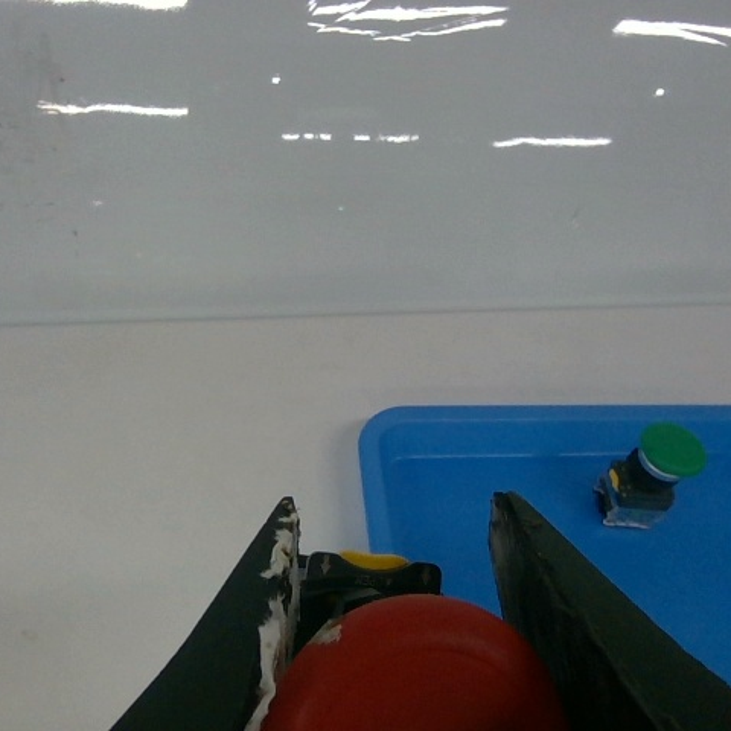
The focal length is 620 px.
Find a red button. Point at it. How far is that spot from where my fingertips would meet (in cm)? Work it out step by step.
Where the fingertips would meet: pixel (399, 520), depth: about 10.0 cm
Red button: pixel (414, 670), depth: about 7.1 cm
Ahead = object depth - fingertip depth = 7.1 - 10.0 = -2.9 cm
Right of the fingertips: about -0.1 cm
Down from the fingertips: about 1.1 cm
Straight-line distance = sqrt(ahead^2 + right^2 + down^2) = sqrt((-2.9)^2 + (-0.1)^2 + 1.1^2) = 3.1 cm
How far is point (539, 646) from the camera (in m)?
0.081
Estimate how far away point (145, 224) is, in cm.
49.1
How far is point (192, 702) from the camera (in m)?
0.060
